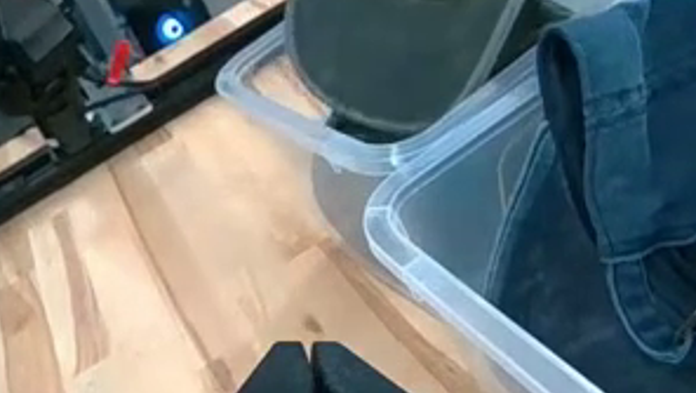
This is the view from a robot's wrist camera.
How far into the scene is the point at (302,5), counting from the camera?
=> That's 44.3 cm.
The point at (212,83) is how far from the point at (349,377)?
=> Just about 72.0 cm.
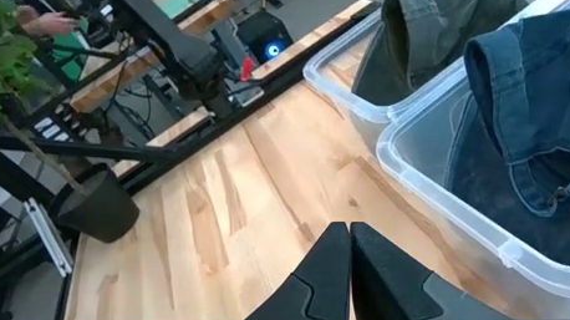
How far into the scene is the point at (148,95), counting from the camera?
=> That's 255.0 cm.
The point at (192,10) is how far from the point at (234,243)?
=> Just about 147.1 cm.
